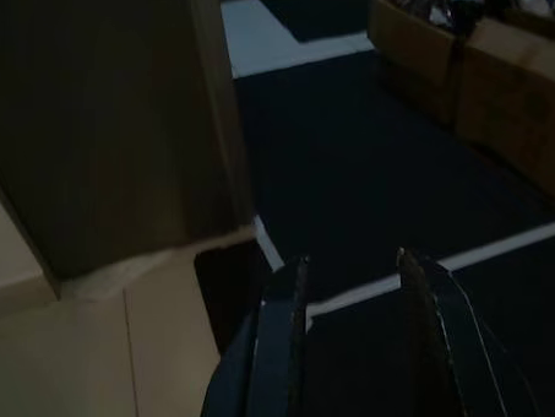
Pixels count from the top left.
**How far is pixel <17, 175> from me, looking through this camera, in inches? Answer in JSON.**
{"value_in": 38.9}

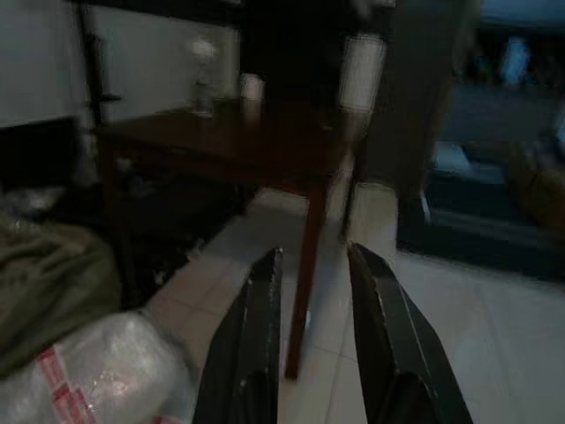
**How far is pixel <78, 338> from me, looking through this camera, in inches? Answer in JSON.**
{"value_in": 32.9}

